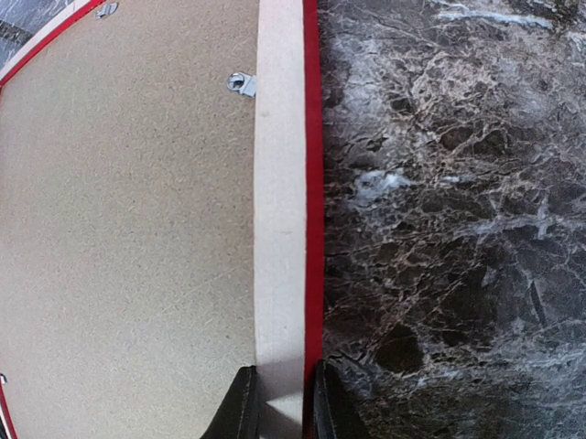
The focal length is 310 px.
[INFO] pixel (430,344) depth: 8.8 cm
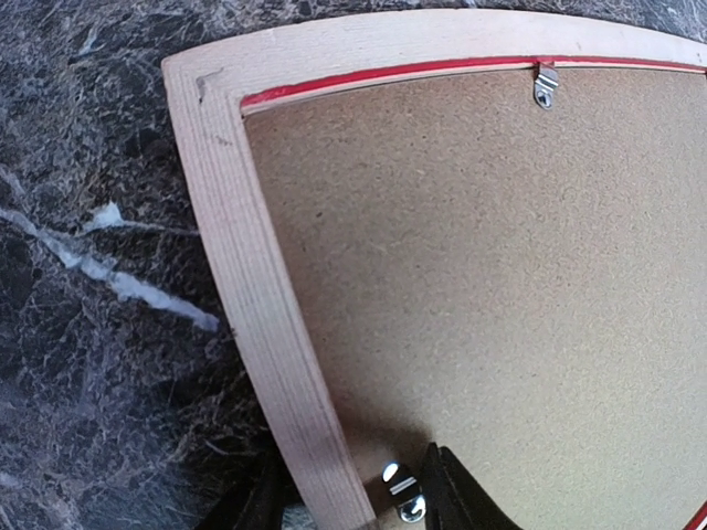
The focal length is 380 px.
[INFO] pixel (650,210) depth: 11.5 cm
